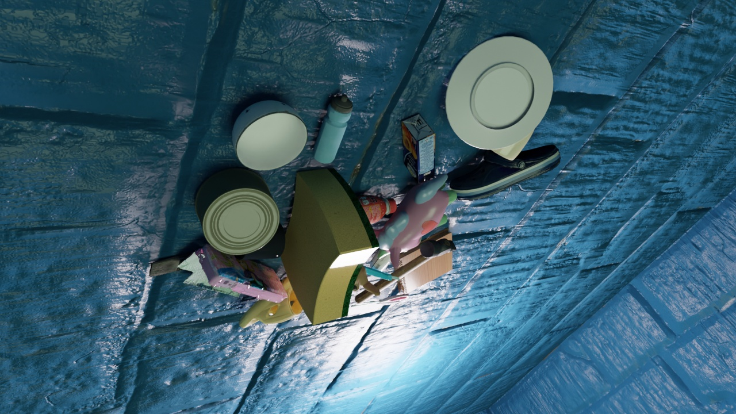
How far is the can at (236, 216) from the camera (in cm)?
87.5
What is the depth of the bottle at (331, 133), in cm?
88.1
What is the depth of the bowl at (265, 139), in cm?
80.5
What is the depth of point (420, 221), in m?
1.09
